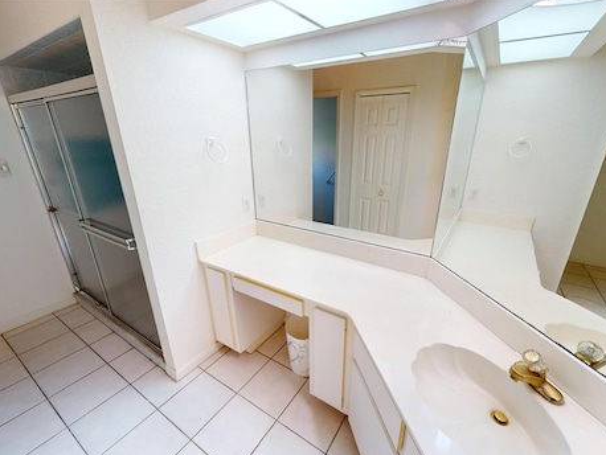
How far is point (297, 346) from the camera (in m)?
1.67
